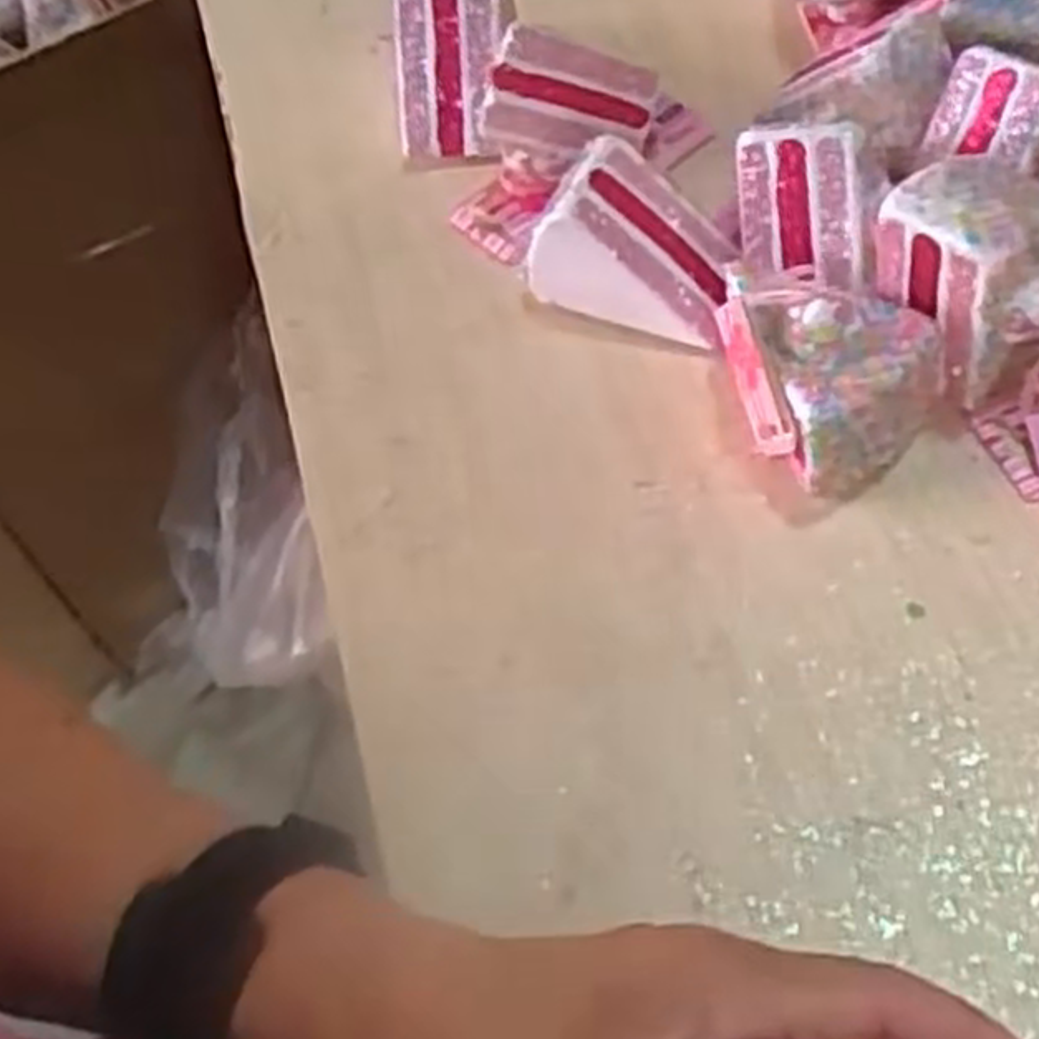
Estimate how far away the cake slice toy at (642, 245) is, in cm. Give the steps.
Edges: (534, 229), (732, 289)
Real span ≈ 8.4 cm
Span in the image = √((732 - 534)² + (289 - 229)²) = 207 px
Focal length ≈ 1310 px
Depth = focal length · real span / span in the image = 1310 · 8.4 / 207 = 53.2 cm
